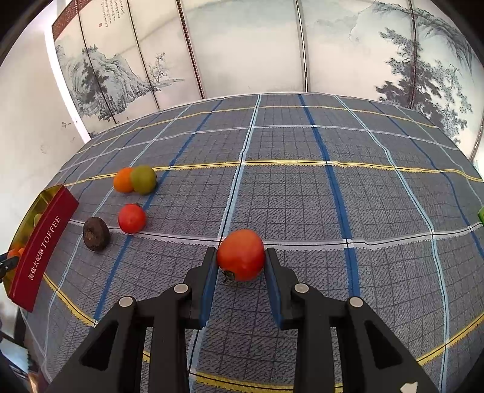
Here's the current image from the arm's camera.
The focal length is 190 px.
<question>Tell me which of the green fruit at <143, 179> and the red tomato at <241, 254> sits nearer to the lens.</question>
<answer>the red tomato</answer>
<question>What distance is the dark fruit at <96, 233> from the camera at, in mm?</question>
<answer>155 mm</answer>
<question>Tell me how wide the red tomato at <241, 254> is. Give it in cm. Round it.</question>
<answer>3 cm</answer>
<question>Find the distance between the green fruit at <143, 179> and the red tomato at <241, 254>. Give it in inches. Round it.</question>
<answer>6 in</answer>
